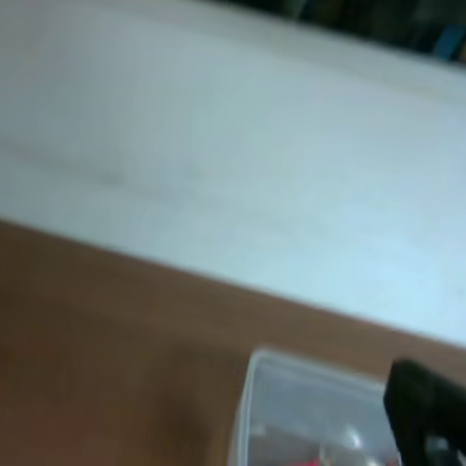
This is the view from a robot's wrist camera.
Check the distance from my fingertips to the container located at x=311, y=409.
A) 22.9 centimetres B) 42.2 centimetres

B

